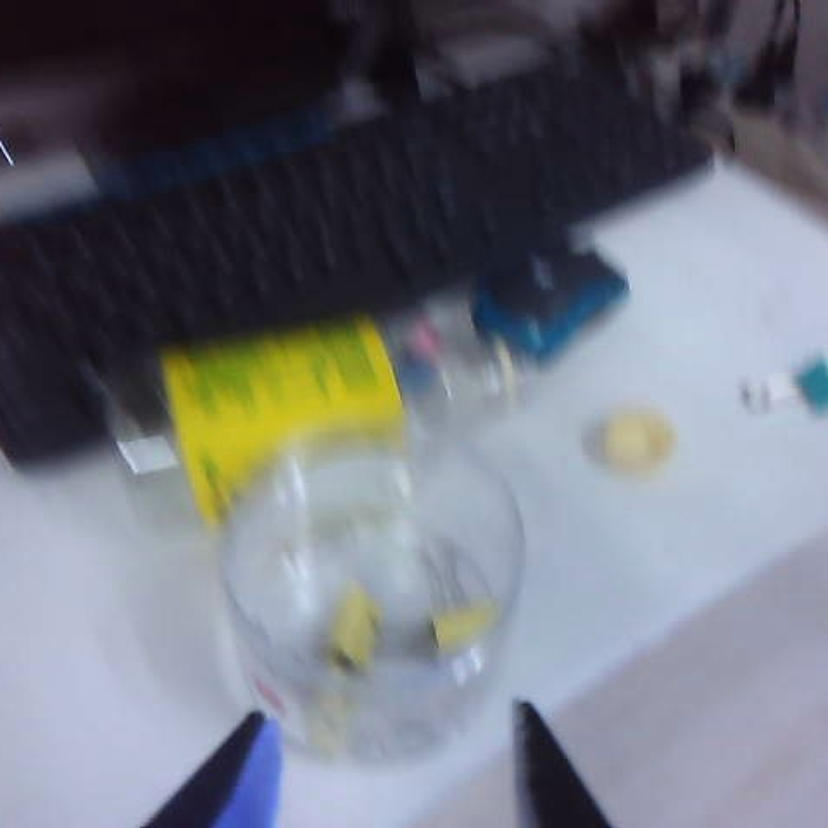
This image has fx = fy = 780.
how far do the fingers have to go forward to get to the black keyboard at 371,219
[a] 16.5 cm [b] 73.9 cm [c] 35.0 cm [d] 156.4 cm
[c] 35.0 cm
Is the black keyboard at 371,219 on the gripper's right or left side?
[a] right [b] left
[b] left
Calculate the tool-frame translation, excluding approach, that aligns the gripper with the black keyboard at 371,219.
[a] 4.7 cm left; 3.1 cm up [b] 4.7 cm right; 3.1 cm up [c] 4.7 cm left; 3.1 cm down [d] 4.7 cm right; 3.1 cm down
[c] 4.7 cm left; 3.1 cm down
